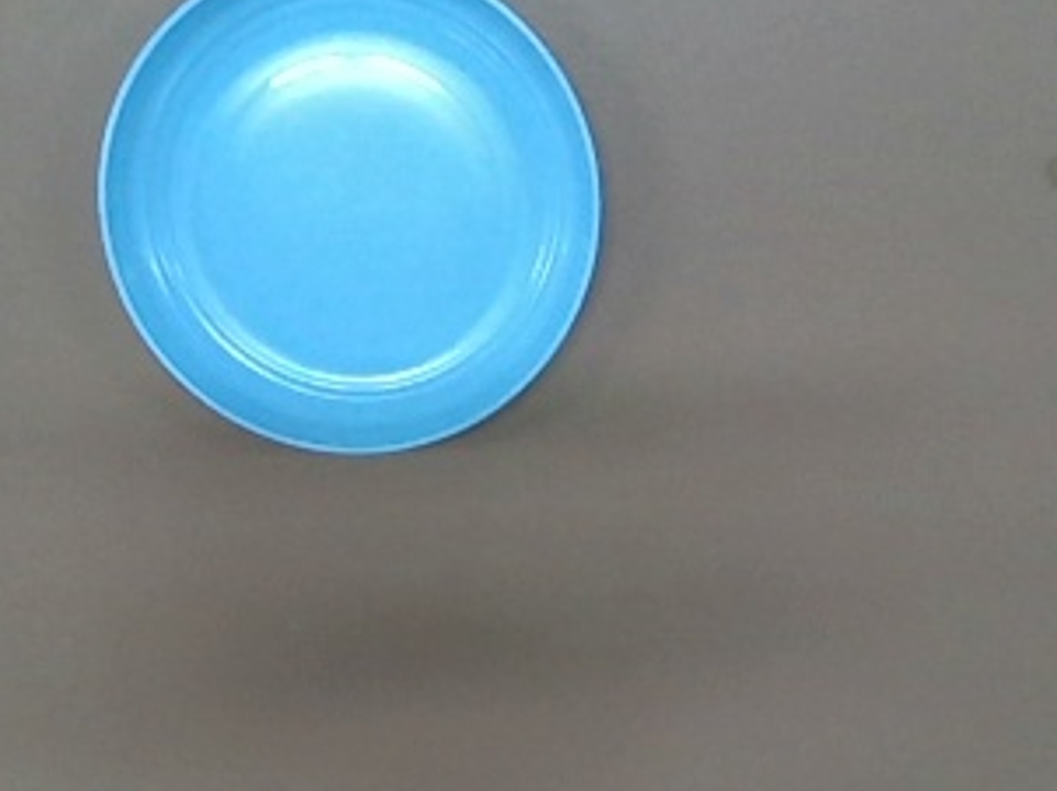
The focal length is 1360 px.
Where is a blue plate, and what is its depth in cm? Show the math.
Pixel: (355, 194)
Edge pixels: (99, 201), (600, 201)
Span in the image = 600 - 99 = 501 px
Real span ≈ 19.7 cm
Depth = focal length × real span / span in the image = 1360 × 19.7 / 501 = 53.5 cm
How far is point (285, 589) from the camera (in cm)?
60.4
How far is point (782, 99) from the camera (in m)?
0.55
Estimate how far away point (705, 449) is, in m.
0.59
